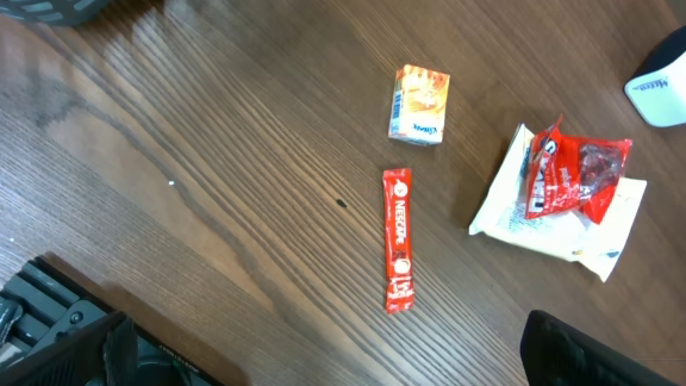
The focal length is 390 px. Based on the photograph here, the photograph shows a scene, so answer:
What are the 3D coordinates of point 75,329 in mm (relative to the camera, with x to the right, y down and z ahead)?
(-220, 112, 306)

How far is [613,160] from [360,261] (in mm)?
302

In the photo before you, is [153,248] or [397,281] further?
[397,281]

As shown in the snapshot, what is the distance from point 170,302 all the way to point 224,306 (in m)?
0.050

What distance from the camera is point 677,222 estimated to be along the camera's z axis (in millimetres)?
575

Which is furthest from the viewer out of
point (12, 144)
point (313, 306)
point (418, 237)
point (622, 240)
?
point (622, 240)

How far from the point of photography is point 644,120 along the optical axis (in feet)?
1.788

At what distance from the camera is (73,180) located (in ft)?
1.069

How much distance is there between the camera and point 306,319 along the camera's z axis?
0.400 metres

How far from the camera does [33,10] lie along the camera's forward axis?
0.262 meters

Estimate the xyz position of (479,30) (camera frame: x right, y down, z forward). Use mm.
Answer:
(158, -189, 453)

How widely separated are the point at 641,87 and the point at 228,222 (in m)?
0.545

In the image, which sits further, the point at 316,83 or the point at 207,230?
the point at 316,83

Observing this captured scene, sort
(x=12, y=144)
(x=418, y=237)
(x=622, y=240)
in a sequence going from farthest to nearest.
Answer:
1. (x=622, y=240)
2. (x=418, y=237)
3. (x=12, y=144)

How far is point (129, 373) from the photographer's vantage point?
92mm

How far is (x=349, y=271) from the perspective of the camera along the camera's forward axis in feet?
1.353

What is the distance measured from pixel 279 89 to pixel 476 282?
1.042ft

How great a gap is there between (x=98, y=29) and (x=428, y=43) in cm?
32.6

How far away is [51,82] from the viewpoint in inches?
12.51

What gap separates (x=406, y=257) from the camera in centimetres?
42.3

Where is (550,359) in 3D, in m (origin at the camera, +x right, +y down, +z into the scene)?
(0.045, 0.036, 0.084)

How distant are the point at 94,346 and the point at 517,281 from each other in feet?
1.624
